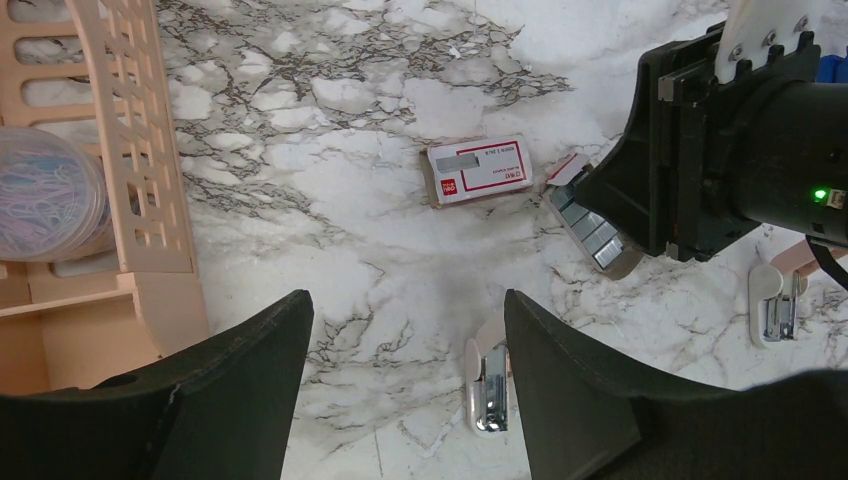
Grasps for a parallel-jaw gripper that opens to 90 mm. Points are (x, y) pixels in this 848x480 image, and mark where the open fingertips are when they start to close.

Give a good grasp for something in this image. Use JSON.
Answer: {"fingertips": [[466, 131], [483, 214]]}

